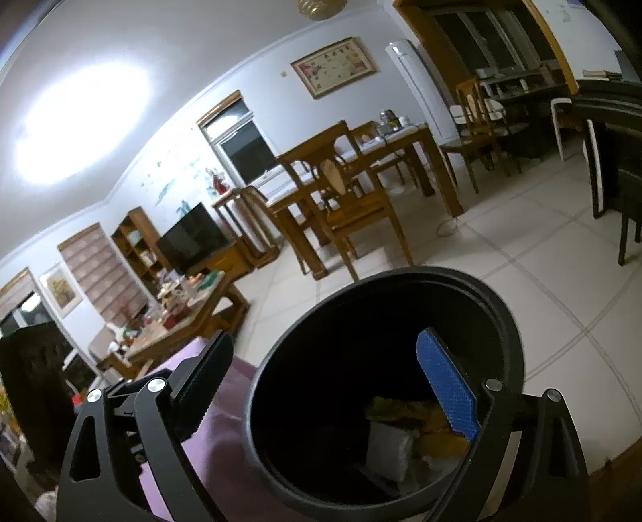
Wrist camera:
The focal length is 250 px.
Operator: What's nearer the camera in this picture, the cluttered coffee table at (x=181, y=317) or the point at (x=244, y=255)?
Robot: the cluttered coffee table at (x=181, y=317)
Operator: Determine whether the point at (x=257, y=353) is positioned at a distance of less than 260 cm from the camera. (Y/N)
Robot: Y
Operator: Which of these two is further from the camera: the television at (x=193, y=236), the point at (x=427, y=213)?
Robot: the television at (x=193, y=236)
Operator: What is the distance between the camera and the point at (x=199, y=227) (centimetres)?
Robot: 339.6 cm
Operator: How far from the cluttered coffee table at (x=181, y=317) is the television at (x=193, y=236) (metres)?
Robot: 2.079 m
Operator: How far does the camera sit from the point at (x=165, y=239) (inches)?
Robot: 139.6 in
